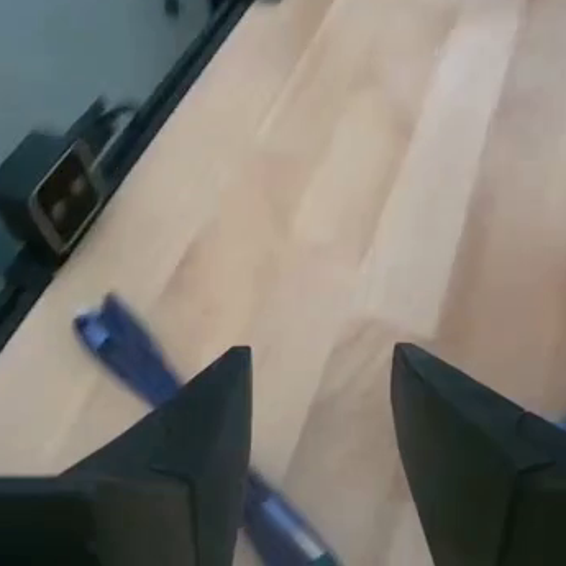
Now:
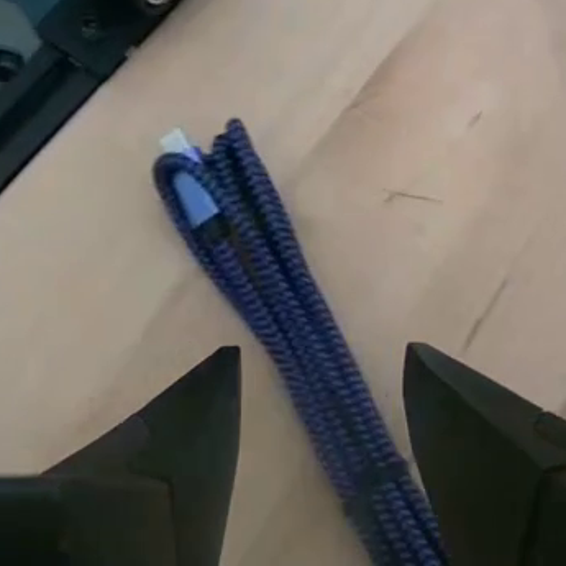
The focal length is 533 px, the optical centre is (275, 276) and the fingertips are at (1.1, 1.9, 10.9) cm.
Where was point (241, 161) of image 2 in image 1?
[117, 311]
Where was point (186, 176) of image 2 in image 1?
[90, 325]
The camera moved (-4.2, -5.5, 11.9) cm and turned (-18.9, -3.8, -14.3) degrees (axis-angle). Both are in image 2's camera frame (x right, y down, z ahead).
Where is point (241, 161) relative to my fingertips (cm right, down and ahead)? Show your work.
Same point in image 1: (117, 311)
Lens distortion: small
Corrected for the turn = (117, 311) rotated by (18.9, 3.8, 14.3) degrees = (167, 97)
Parallax in x = 167 - 241 = -74 px
Pixels from centre = 167 - 275 = -108 px
Depth = (focal length * move right - pixels from centre * move ahead) / parallax = (533 * (-4.2) - (-108) * 11.9) / (-74) = (-2238.6 - (-1285.2)) / (-74) = -953.4 / (-74) = 12.9 cm
Right of the camera = (x - centre x) * depth / focal length = (241 - 275) * 12.9 / 533 = -0.8 cm
Down from the camera = (y - centre y) * depth / focal length = (161 - 276) * 12.9 / 533 = -2.8 cm
Offset = (right, down, depth) - fingertips = (-0.8, -2.8, 12.9) - (1.1, 1.9, 10.9) = (-1.9, -4.7, 2.0) cm
Is that point where the fingertips would close? no
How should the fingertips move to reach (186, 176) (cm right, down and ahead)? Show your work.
Same point in image 1: (90, 325)
Lens distortion: small
Corrected for the turn = (90, 325) rotated by (18.9, 3.8, 14.3) degrees = (138, 105)
Parallax in y = 105 - 176 = -71 px
Pixels from centre = 105 - 276 = -171 px
Depth = (focal length * move down - pixels from centre * move ahead) / parallax = (533 * (-5.5) - (-171) * 11.9) / (-71) = (-2931.5 - (-2034.9)) / (-71) = -896.6 / (-71) = 12.6 cm
Right of the camera = (x - centre x) * depth / focal length = (186 - 275) * 12.6 / 533 = -2.1 cm
Down from the camera = (y - centre y) * depth / focal length = (176 - 276) * 12.6 / 533 = -2.4 cm
Offset = (right, down, depth) - fingertips = (-2.1, -2.4, 12.6) - (1.1, 1.9, 10.9) = (-3.2, -4.3, 1.7) cm
Is that point where the fingertips would close? no
